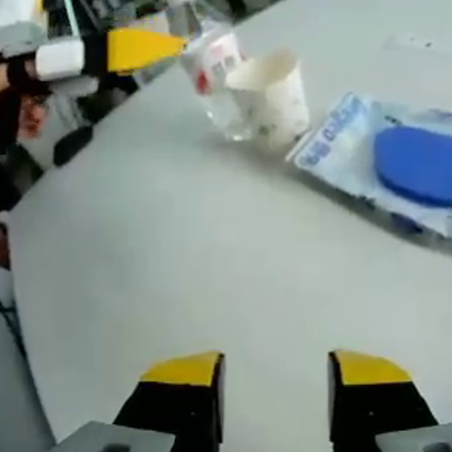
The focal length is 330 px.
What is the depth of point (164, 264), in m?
0.256
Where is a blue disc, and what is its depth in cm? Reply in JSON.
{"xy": [432, 169], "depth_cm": 21.3}
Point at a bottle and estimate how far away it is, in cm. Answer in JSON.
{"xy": [212, 51], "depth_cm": 31.4}
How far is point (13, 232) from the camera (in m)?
0.422
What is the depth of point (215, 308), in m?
0.212
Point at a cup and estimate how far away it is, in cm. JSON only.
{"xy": [279, 92], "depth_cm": 23.6}
